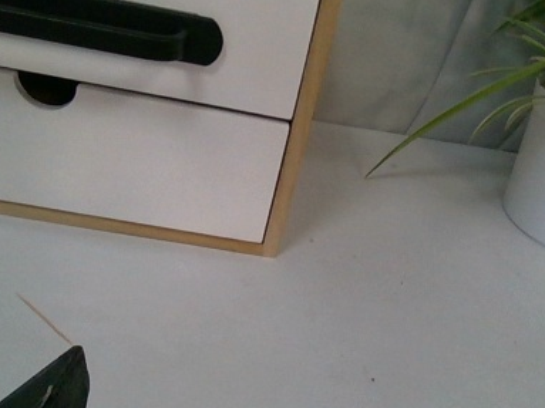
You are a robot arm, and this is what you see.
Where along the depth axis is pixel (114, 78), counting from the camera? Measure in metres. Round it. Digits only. 0.36
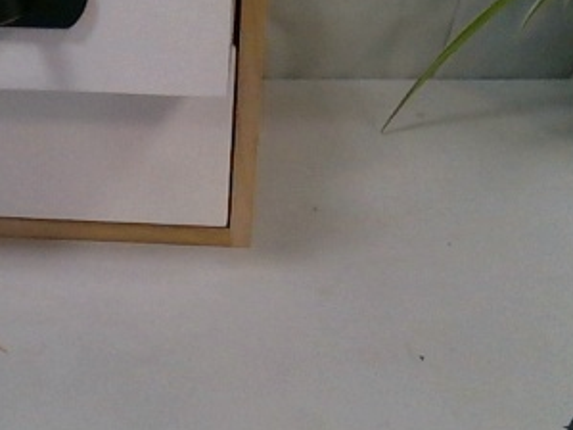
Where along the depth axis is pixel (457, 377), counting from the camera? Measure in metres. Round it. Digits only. 0.35
